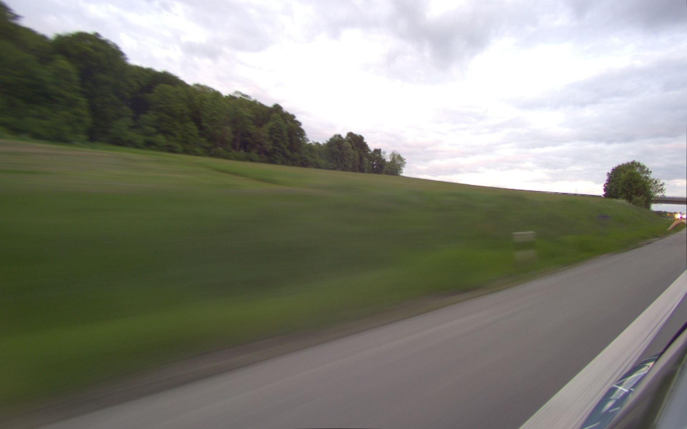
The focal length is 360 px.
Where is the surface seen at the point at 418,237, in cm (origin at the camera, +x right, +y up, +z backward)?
(220, -71, -977)

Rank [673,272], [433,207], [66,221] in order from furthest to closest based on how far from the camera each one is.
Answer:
[433,207] > [673,272] > [66,221]

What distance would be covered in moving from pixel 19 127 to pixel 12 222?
240 feet

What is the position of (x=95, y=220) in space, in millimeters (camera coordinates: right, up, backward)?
(-4119, -164, -6006)

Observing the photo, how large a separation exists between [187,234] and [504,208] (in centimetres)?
1425

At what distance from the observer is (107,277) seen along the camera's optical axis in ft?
16.4

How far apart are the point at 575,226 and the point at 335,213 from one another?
1508cm

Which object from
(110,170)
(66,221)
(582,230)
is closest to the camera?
(66,221)

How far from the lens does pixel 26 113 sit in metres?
60.7

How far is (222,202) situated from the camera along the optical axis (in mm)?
8257

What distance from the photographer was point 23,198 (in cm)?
623

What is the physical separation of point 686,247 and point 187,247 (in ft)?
65.2

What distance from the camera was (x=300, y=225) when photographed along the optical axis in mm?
8193

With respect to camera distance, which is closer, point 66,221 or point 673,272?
point 66,221

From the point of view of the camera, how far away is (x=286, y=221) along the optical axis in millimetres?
8473

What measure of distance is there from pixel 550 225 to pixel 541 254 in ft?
20.7

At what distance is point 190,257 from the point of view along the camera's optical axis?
19.5 ft

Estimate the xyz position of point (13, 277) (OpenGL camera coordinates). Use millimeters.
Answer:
(-4064, -810, -4430)

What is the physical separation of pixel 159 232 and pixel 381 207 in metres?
6.95

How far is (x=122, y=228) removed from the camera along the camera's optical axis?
5.92m

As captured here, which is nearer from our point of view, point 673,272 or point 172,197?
point 172,197

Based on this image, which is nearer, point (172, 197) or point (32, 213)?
point (32, 213)

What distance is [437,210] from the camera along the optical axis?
13.2 meters
